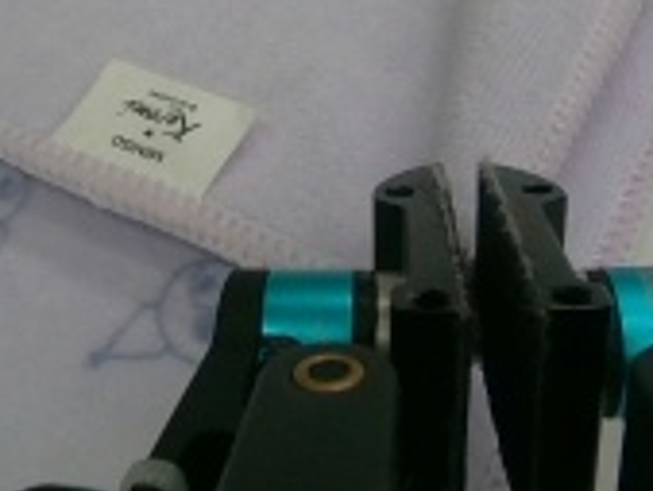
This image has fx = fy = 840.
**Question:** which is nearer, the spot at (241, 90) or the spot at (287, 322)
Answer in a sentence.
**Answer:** The nearer to the camera, of the spot at (241, 90) and the spot at (287, 322), is the spot at (287, 322).

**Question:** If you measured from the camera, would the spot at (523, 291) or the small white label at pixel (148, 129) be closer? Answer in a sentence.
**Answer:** In this photo, of the spot at (523, 291) and the small white label at pixel (148, 129), the one closer to the camera is the spot at (523, 291).

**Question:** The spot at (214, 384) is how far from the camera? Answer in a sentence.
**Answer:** The estimated depth of the spot at (214, 384) from the camera is 3.0 in.

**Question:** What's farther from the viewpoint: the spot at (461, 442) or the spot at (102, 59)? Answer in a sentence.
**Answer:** Seen from the camera, of the spot at (461, 442) and the spot at (102, 59) the further one is the spot at (102, 59).

